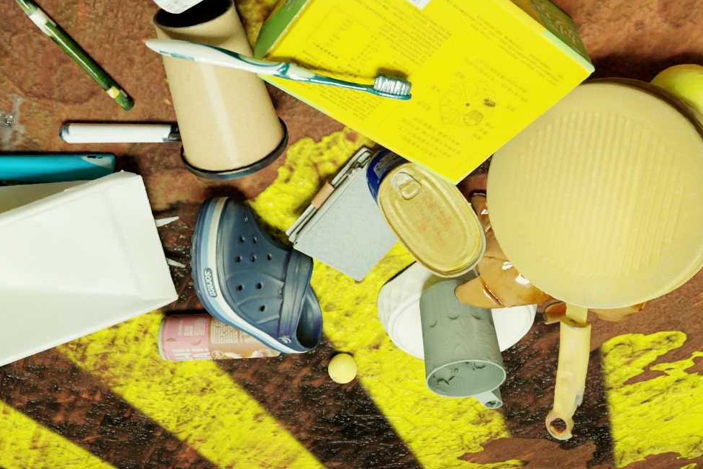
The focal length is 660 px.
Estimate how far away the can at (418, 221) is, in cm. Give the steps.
Edges: (376, 152), (473, 268)
Physical span ~ 14.5 cm
Span in the image = sqrt((473 - 376)**2 + (268 - 152)**2) = 151 px
Distance from the camera = focal length * physical span / span in the image = 660 * 14.5 / 151 = 63.4 cm
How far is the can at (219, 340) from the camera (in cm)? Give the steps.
Edges: (158, 352), (279, 352)
Physical span ~ 15.1 cm
Span in the image = 279 - 158 = 121 px
Distance from the camera = focal length * physical span / span in the image = 660 * 15.1 / 121 = 82.4 cm
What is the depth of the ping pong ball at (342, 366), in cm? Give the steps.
Edges: (342, 353), (342, 383)
Physical span ~ 4.3 cm
Span in the image = 383 - 353 = 30 px
Distance from the camera = focal length * physical span / span in the image = 660 * 4.3 / 30 = 94.6 cm
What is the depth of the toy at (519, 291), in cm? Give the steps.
Edges: (471, 196), (642, 310)
Physical span ~ 21.9 cm
Span in the image = sqrt((642 - 471)**2 + (310 - 196)**2) = 206 px
Distance from the camera = focal length * physical span / span in the image = 660 * 21.9 / 206 = 70.2 cm
